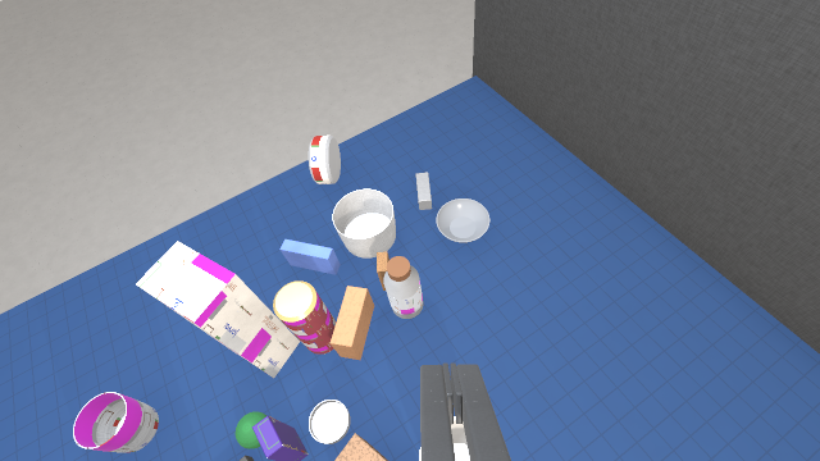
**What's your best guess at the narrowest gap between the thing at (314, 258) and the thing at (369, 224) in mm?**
23 mm.

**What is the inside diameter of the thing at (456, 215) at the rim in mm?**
82 mm.

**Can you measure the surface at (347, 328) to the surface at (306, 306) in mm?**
80 mm.

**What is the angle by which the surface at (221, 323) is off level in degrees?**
90 deg.

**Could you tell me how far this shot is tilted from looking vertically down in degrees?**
34 deg.

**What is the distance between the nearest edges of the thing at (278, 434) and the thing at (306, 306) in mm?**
97 mm.

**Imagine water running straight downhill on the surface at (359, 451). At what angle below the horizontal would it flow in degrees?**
0 deg.

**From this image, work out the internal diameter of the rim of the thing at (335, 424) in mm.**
49 mm.

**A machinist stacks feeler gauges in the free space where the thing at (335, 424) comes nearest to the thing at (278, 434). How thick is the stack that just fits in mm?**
16 mm.

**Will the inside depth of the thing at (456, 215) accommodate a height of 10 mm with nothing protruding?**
Yes.

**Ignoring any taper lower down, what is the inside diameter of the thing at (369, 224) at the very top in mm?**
93 mm.

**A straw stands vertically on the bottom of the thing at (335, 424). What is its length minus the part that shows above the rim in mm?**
9 mm.

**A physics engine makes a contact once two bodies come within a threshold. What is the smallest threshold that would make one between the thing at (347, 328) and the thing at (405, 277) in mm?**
25 mm.

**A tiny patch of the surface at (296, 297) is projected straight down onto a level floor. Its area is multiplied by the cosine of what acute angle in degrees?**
0 deg.

